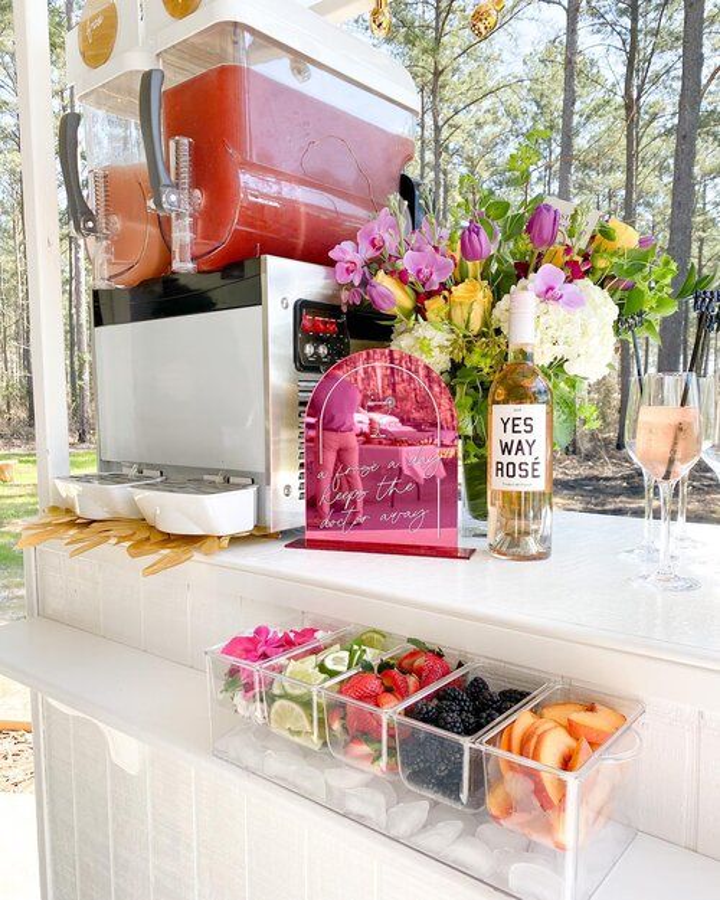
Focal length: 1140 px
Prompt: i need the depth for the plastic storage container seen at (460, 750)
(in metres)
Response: Close to 1.037 m.

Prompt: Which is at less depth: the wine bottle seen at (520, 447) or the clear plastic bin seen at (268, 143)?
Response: I'd say the wine bottle.

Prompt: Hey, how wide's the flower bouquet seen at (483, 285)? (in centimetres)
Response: 40.6 cm, roughly.

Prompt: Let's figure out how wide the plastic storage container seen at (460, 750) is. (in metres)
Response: Looks like 0.081 m.

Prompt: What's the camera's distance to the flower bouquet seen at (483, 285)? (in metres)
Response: Roughly 1.357 m.

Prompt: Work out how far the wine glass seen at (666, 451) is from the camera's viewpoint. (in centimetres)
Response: Looks like 117.0 cm.

